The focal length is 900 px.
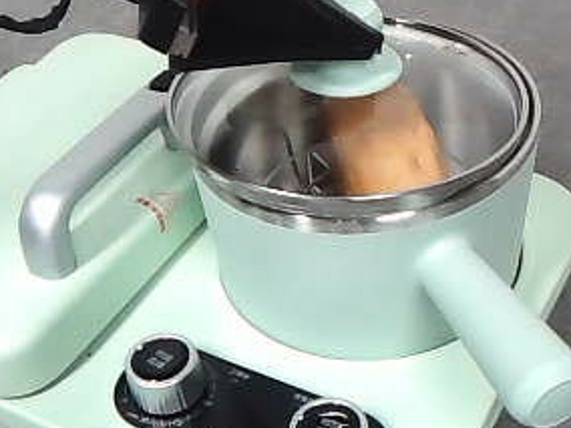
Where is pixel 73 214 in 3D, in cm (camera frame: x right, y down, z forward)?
(-9.9, 0.0, 42.5)

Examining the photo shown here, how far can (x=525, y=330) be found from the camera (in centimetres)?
32.2

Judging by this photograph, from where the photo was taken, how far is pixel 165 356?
1.288 feet

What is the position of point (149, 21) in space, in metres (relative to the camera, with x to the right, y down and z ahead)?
(-0.051, -0.072, 0.352)

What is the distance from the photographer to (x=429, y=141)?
405 mm

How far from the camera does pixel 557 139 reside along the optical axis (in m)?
0.601

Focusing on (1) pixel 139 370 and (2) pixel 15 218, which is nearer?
(1) pixel 139 370

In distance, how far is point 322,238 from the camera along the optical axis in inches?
14.13

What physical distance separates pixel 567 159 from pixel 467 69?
19.0cm

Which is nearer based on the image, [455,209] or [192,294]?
[455,209]

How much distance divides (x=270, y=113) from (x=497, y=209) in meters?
0.123

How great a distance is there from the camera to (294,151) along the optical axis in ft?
1.450

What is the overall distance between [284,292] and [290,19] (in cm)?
11.3

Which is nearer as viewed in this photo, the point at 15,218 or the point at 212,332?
the point at 212,332

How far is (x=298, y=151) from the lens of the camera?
0.441m

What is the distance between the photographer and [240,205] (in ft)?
1.227

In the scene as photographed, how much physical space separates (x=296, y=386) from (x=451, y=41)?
173mm

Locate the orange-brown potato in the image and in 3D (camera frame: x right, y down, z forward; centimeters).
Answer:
[378,141], at (4.1, -3.1, 40.1)
